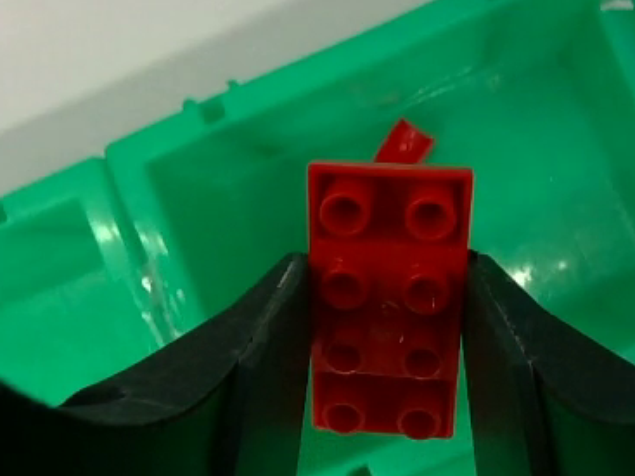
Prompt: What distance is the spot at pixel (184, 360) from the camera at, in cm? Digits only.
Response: 9.2

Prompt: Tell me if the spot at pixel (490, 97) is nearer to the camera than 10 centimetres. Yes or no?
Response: No.

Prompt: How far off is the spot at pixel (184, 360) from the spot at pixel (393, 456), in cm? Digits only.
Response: 11.5

